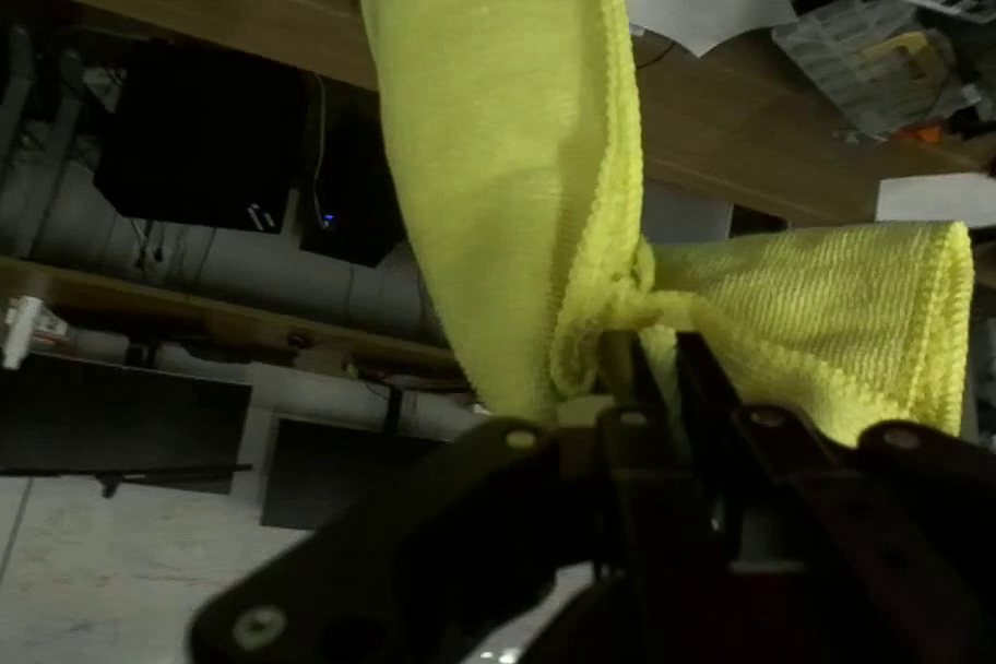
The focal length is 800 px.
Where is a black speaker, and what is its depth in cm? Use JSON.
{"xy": [198, 157], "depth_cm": 229.4}
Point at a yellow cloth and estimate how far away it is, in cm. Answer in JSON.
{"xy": [825, 307], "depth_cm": 16.6}
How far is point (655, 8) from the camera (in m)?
1.020
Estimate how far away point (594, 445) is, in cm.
12.7
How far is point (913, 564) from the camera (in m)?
0.087
